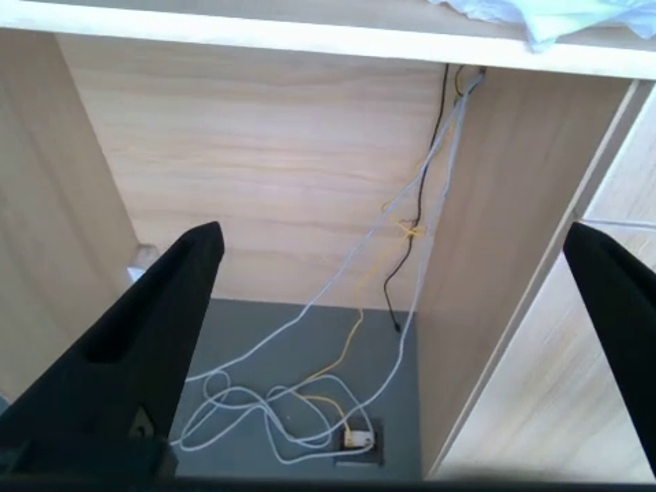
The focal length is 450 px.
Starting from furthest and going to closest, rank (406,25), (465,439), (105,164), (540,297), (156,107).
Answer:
(105,164), (156,107), (465,439), (540,297), (406,25)

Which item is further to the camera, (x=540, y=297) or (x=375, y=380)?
(x=375, y=380)

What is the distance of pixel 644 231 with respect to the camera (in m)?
0.382

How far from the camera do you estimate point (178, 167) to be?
1017 mm

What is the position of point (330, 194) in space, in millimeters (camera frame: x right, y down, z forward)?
(8, -112, 1017)

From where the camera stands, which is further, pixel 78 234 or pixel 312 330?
pixel 312 330

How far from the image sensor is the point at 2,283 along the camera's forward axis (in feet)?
2.530

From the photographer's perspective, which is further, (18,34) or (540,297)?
(18,34)

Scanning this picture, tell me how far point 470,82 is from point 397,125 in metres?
0.162

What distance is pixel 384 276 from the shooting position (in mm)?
1170

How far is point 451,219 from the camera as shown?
0.884 meters

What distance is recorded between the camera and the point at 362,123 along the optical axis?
0.888 meters

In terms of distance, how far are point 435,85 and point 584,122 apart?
459 millimetres

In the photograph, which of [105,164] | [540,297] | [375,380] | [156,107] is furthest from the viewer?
[375,380]

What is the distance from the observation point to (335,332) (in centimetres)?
122.6

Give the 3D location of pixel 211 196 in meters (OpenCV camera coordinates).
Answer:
(-0.263, -0.112, 1.062)

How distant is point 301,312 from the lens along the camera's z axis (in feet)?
4.159

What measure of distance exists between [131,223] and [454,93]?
81.1cm

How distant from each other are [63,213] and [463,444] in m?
0.851

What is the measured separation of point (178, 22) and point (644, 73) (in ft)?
1.051

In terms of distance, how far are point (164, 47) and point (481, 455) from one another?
3.038 ft

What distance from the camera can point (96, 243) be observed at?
1.010 m

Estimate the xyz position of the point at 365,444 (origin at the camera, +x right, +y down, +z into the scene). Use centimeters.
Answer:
(9.0, 46.6, 104.2)
